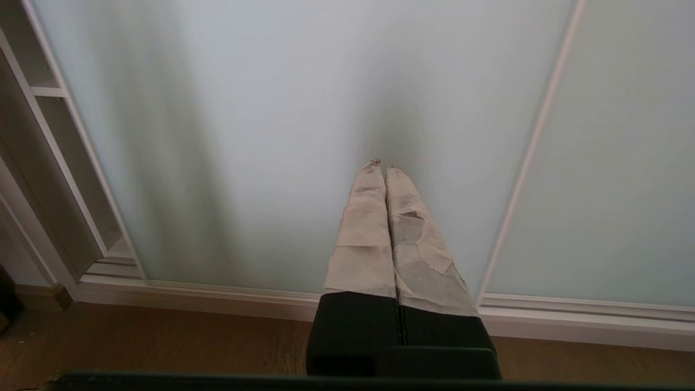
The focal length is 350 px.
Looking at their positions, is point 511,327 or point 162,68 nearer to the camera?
point 162,68

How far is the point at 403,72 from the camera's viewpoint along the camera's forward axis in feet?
1.744

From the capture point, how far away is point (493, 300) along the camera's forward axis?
2.488ft

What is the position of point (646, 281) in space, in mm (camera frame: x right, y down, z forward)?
(584, 166, 690)

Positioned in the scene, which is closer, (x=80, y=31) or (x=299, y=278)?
(x=80, y=31)

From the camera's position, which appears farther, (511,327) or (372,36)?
(511,327)

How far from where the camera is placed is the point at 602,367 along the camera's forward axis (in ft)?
2.413

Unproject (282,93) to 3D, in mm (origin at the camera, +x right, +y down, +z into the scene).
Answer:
(-112, -167, 566)

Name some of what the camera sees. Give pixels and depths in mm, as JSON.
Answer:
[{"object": "bottom rail", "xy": [217, 295], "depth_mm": 820}]

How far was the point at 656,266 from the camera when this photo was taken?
672mm

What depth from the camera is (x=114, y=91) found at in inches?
23.12

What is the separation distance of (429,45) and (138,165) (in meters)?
0.568

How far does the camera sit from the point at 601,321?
2.427 feet

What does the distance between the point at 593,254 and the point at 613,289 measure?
10.9 centimetres

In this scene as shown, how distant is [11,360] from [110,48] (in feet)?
2.332

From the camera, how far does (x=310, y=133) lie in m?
0.598

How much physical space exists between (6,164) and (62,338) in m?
0.405

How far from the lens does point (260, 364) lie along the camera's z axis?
2.408ft
